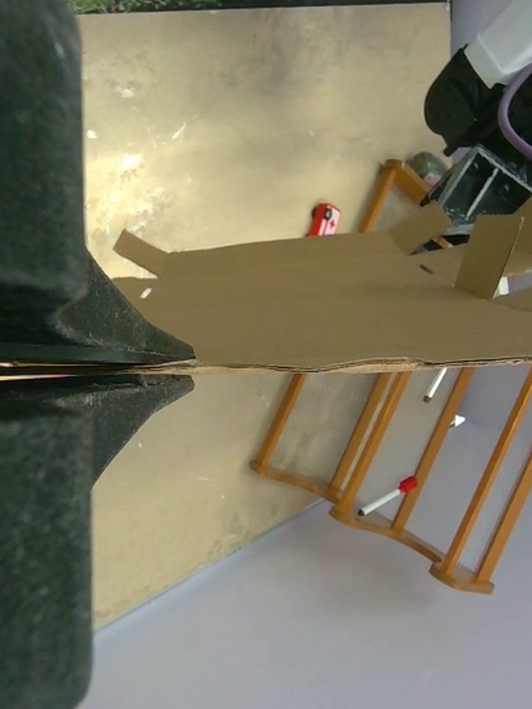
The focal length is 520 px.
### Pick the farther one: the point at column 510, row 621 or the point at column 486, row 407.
the point at column 486, row 407

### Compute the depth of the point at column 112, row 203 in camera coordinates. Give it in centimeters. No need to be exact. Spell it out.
fifty-seven centimetres

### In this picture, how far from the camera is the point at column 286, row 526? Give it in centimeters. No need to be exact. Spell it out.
eighty-three centimetres

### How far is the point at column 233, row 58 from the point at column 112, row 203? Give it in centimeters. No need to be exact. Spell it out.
twenty-three centimetres

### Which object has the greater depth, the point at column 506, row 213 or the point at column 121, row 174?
the point at column 121, row 174

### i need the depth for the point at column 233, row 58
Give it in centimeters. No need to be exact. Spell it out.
sixty-two centimetres

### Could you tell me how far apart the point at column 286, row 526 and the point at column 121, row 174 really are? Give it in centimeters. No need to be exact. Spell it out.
fifty-eight centimetres

